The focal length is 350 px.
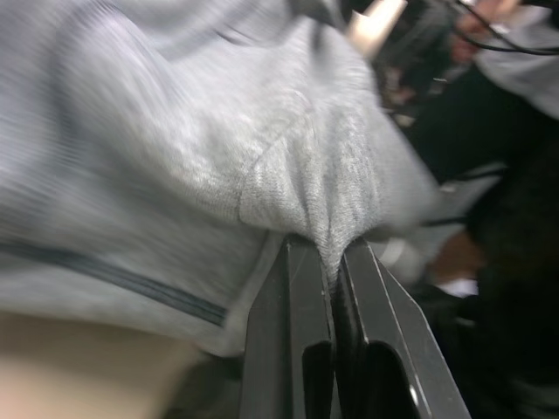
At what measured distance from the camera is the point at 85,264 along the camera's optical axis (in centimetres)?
9.7

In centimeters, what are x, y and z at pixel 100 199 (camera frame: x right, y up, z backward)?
(-4.8, 0.3, -9.2)

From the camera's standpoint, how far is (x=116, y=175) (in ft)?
0.299

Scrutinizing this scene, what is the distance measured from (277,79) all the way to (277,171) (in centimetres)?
4.6

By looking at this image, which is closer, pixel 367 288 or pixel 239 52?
pixel 367 288

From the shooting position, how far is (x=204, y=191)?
0.082 meters

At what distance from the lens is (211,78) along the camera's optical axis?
111 millimetres

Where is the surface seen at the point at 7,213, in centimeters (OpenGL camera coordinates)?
(-6.6, -0.1, -8.3)

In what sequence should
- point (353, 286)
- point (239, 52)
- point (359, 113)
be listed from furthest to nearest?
point (239, 52), point (359, 113), point (353, 286)

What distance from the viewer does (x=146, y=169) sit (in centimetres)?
8.6

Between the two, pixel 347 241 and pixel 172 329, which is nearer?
pixel 347 241

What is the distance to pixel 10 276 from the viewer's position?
9.7 cm

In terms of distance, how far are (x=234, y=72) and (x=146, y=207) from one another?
2.25 inches

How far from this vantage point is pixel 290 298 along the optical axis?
65 mm

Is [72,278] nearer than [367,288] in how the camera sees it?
No

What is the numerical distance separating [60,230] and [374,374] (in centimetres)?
8.4

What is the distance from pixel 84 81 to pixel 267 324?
0.071 meters

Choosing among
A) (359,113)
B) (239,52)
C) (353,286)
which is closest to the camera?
(353,286)

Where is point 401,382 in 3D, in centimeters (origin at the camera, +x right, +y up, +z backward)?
(2.0, -2.8, -5.5)

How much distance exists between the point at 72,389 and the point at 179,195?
0.315ft

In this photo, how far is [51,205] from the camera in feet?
0.285

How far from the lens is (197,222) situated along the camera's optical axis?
0.095m
